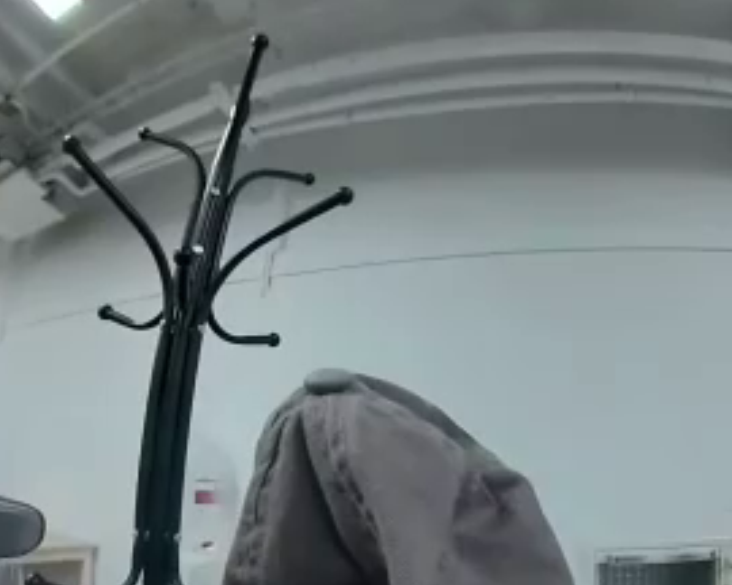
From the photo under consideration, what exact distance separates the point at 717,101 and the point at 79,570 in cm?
430.8

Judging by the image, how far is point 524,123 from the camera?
2.34 meters

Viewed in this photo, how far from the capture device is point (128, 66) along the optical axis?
2839 millimetres

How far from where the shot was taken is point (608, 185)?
78.43 inches

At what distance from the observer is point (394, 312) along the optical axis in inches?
78.16

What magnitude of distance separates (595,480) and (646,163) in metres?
1.73

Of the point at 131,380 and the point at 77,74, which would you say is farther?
the point at 77,74

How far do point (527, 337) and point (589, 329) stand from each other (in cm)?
28.6

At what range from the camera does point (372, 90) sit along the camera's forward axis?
202.4 centimetres

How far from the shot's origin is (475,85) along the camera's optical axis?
1.89 metres

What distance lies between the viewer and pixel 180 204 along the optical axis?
9.224 ft

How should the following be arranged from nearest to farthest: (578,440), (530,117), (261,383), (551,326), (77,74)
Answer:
(578,440) < (551,326) < (261,383) < (530,117) < (77,74)

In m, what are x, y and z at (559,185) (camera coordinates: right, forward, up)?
(1.011, 2.071, 0.601)

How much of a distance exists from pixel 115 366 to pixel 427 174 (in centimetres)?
222.7

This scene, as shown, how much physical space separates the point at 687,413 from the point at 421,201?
5.491ft

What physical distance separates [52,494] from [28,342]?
1.35 meters

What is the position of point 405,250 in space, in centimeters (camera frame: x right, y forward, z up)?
(20.0, 213.6, 22.0)

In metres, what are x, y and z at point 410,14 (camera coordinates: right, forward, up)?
(0.256, 2.516, 1.819)

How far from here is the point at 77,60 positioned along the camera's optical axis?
8.843 feet

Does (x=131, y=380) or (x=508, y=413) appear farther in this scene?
(x=131, y=380)

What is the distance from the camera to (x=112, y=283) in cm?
275.2

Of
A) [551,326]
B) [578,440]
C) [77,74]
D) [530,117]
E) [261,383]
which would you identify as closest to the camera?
[578,440]

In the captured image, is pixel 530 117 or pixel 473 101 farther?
pixel 530 117
